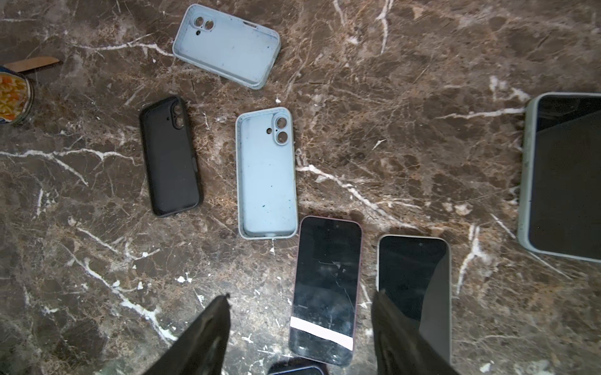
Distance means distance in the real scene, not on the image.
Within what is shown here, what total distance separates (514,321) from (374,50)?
310 mm

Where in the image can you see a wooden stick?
[32,63]

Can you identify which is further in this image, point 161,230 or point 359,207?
point 161,230

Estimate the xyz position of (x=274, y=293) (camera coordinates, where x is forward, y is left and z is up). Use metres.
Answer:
(0.251, 0.031, -0.121)

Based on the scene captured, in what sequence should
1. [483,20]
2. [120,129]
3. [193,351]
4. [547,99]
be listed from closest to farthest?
1. [193,351]
2. [547,99]
3. [483,20]
4. [120,129]

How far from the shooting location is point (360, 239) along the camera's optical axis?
0.229 meters

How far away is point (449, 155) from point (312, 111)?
162mm

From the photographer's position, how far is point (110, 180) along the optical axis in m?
0.308

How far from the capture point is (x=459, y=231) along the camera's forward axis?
0.223 metres

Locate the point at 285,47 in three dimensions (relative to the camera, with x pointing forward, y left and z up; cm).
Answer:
(27.7, 2.0, 17.2)

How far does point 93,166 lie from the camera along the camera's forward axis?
1.037ft

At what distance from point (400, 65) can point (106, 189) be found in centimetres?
43.1

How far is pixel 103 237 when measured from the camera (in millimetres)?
301

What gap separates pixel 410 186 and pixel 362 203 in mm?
56

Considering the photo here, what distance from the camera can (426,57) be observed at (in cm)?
24.5

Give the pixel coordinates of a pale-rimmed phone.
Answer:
[565,175]

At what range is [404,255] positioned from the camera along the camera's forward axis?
220mm

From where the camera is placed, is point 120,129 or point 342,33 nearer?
point 342,33

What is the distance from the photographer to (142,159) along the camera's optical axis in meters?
0.302
